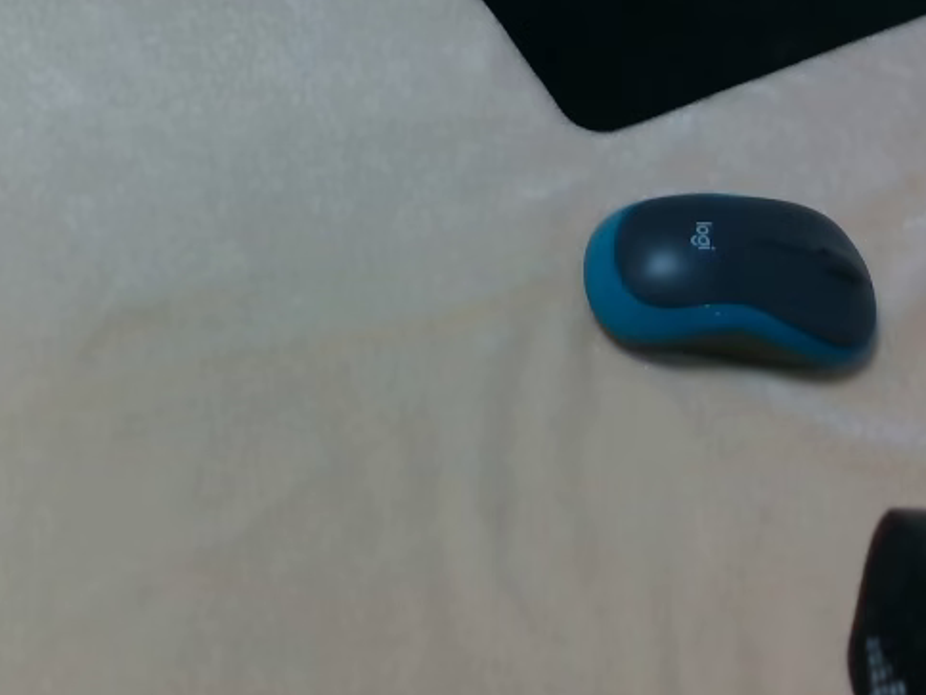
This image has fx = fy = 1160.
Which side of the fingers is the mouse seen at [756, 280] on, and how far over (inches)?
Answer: 5.3 to the right
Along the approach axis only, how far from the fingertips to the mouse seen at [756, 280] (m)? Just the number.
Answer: 0.246
